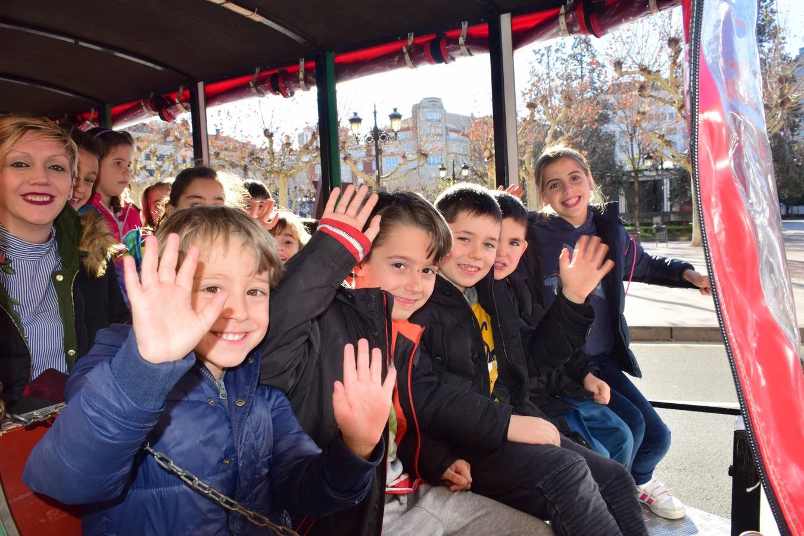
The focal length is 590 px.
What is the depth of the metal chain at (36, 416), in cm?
116.5
